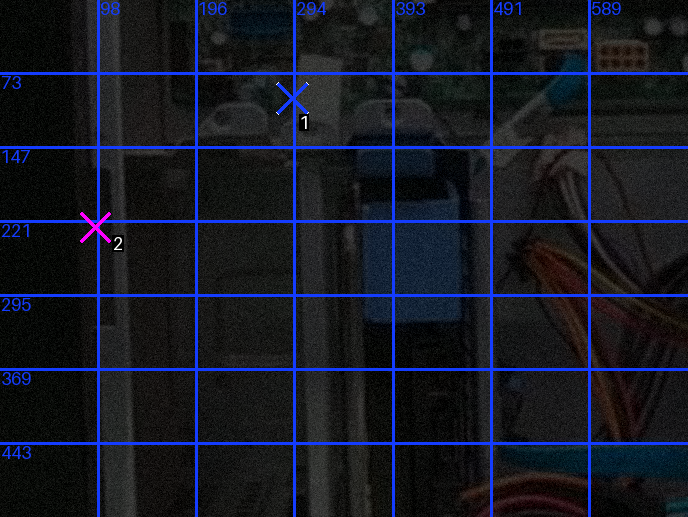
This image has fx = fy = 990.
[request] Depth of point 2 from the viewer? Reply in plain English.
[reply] Point 2 appears at a camera distance of 8.0 in.
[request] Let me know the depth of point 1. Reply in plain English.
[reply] The distance between the lens and point 1 is 13.9 in.
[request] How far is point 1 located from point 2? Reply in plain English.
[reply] distance from point 1 to point 2 is roughly 6.3 in
